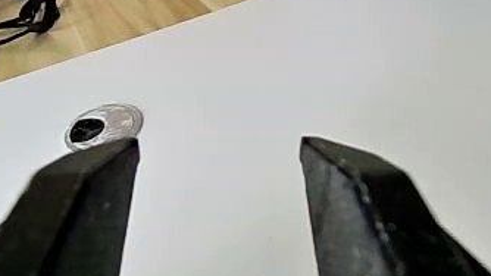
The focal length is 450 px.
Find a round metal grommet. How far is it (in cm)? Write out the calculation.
Pixel: (108, 124)
Opposite edges: (65, 134), (142, 115)
Size in the image = √((142 − 65)² + (134 − 115)²) = 79 px
Real size ≈ 6.1 cm
Distance from the camera = focal length × real size ÷ size in the image = 450 × 6.1 ÷ 79 = 34.7 cm
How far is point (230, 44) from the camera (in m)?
0.424
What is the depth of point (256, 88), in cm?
36.2
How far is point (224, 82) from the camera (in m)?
0.375
